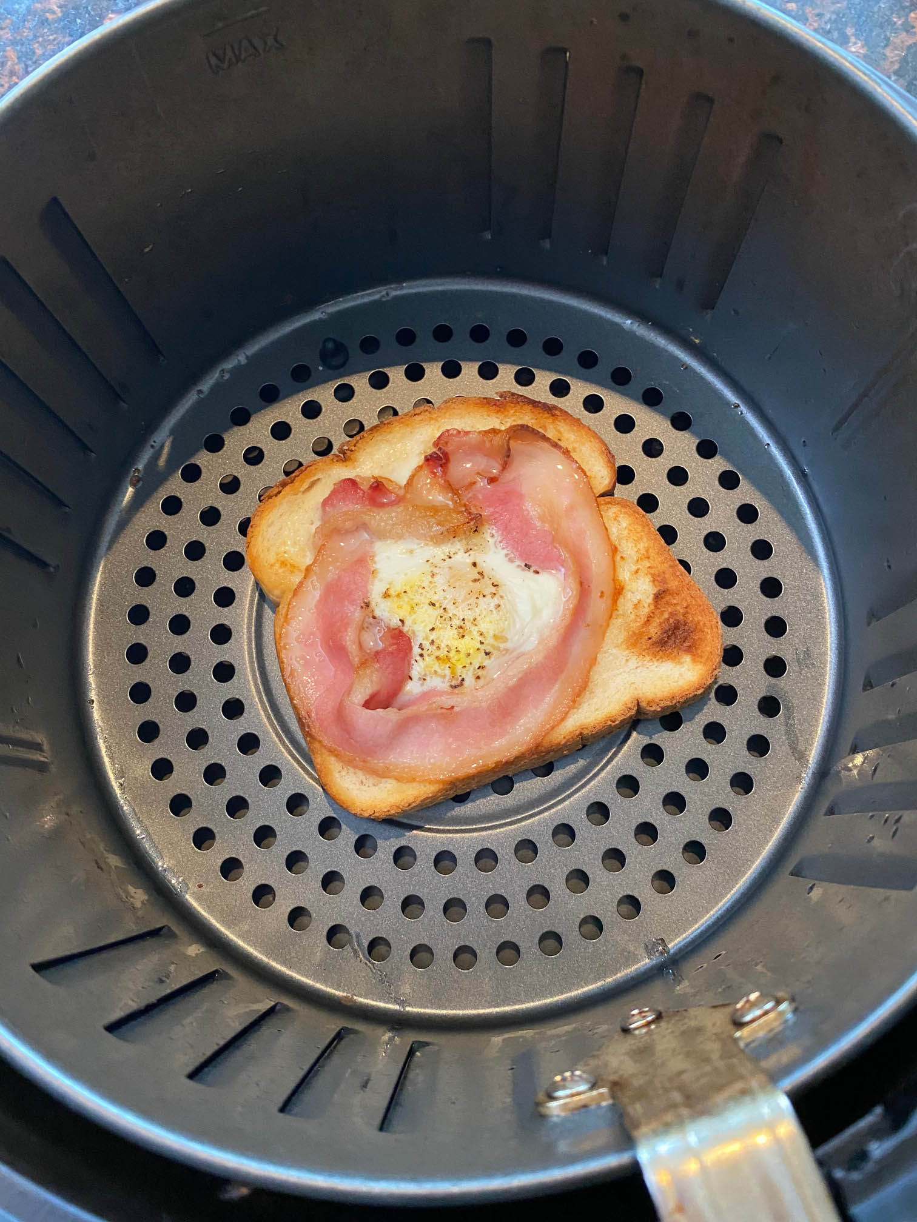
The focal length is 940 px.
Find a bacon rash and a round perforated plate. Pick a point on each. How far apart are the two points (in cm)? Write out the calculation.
Bacon rash: at (380, 662), depth ~ 23.0 cm
Round perforated plate: at (526, 831), depth ~ 23.5 cm
Offset across the image ~ 5.5 cm
Depth offset = 23.5 - 23.0 = 0.5 cm
Distance = sqrt(offset across the image**2 + depth offset**2) = sqrt(5.5**2 + 0.5**2) = 5.5 cm
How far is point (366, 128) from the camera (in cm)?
23.9
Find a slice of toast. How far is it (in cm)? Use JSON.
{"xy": [636, 633], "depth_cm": 23.8}
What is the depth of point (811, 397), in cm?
24.9
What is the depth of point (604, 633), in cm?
23.8
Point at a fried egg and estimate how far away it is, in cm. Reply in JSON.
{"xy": [463, 607], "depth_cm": 23.3}
